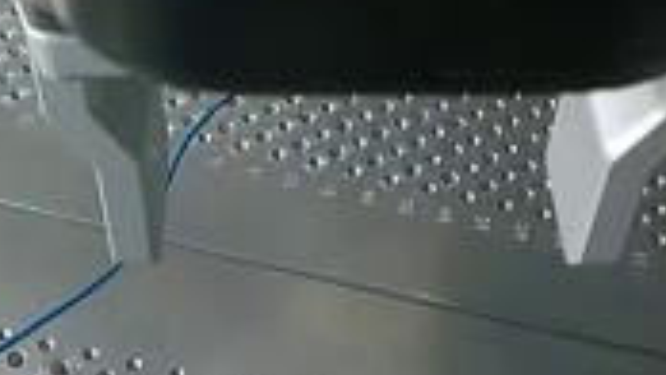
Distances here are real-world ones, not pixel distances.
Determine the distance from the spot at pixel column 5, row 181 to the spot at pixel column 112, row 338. 10.4 cm
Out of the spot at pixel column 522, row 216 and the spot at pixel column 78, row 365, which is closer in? The spot at pixel column 78, row 365
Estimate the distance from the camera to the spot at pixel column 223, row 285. 54.2 cm
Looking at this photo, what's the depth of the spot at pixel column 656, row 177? 63.0 cm
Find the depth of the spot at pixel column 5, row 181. 56.0 cm
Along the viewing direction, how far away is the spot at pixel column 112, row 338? 51.5 cm
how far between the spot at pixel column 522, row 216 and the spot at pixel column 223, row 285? 16.1 cm
